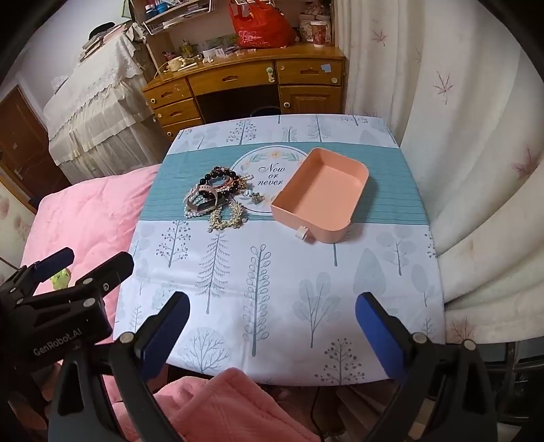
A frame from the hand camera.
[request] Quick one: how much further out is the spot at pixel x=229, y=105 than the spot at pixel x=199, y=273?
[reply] 37 inches behind.
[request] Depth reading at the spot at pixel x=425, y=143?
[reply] Around 13 inches.
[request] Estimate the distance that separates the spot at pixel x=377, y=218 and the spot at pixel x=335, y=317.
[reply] Close to 8 inches.
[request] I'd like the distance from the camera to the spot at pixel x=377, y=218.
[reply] The spot at pixel x=377, y=218 sits about 14 inches away.
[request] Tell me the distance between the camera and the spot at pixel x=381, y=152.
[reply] That's 17 inches.
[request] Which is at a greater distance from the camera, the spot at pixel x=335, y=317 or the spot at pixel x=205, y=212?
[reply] My answer is the spot at pixel x=205, y=212.
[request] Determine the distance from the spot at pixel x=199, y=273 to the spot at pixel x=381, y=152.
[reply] Straight line: 20 inches.
